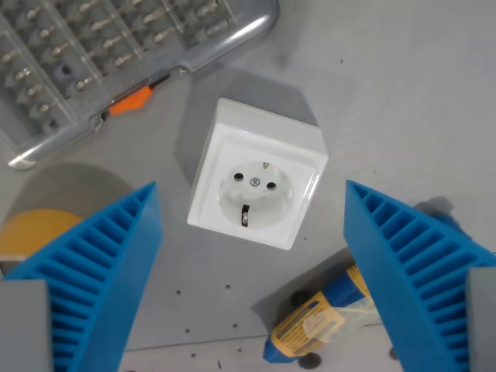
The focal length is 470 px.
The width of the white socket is 62 millimetres.
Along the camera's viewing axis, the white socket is 238 millimetres out.
